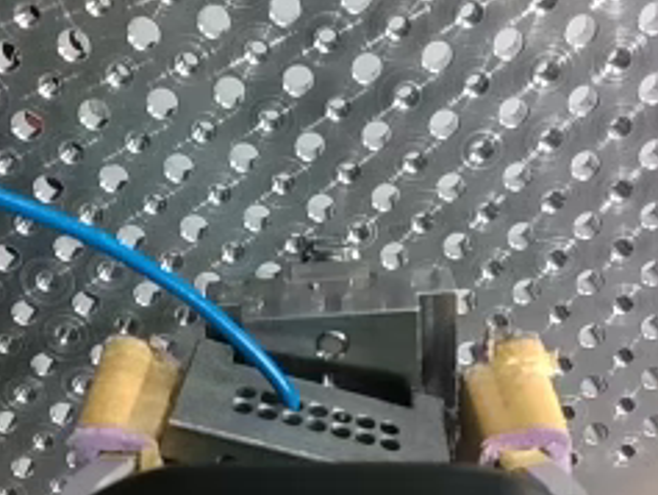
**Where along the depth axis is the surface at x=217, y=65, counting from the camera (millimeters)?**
236 mm

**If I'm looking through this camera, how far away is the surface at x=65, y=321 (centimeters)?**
26.9 cm

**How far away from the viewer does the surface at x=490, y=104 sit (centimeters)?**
24.3 cm

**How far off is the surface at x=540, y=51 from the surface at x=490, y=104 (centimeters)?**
2.0 cm

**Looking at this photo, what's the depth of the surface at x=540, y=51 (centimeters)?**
23.8 cm

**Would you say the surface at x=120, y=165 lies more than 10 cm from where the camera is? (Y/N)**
Y

